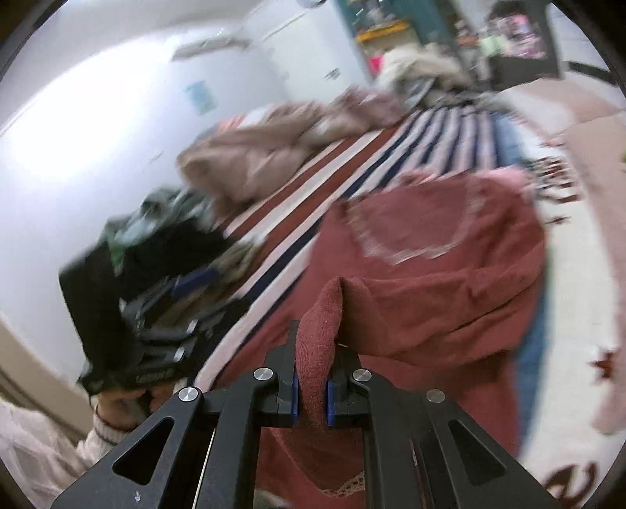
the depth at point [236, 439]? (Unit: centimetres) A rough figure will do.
5 centimetres

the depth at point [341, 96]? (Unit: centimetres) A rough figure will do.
85 centimetres

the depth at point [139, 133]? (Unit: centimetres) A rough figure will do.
162 centimetres

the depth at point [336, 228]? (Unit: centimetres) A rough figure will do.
39 centimetres

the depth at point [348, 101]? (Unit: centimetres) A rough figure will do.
83 centimetres

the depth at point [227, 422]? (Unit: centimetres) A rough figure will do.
6 centimetres

